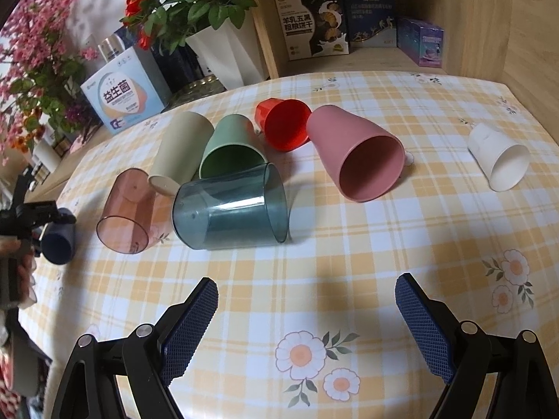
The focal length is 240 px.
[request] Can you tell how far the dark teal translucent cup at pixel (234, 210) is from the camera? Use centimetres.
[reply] Depth: 18.1cm.
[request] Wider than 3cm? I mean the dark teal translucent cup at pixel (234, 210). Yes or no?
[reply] Yes.
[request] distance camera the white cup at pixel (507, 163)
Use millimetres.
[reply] Depth: 206mm.
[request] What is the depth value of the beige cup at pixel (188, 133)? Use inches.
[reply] 10.8in.
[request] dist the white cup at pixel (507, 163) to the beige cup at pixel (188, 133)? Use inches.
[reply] Close to 15.9in.
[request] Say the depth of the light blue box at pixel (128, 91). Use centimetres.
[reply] Around 49.4cm.
